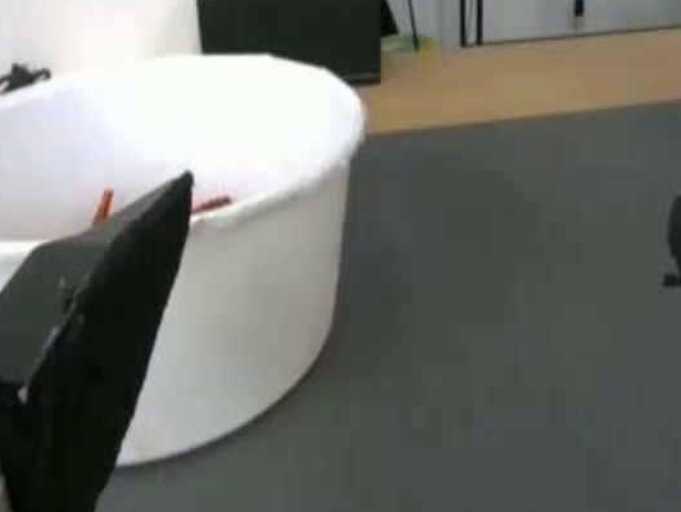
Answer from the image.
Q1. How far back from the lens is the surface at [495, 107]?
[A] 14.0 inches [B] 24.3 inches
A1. B

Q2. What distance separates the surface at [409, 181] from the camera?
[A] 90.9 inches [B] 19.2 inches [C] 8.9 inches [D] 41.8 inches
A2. B

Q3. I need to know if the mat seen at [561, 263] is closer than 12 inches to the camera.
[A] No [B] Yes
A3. A

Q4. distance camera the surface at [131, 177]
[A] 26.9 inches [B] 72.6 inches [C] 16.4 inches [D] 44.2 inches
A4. C

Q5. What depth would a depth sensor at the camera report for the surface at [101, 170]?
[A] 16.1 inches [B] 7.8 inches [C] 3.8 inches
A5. A

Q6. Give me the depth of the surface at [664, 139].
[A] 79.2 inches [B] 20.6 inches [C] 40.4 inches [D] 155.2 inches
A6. B

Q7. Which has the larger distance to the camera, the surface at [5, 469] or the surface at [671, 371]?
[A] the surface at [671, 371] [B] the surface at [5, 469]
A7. A

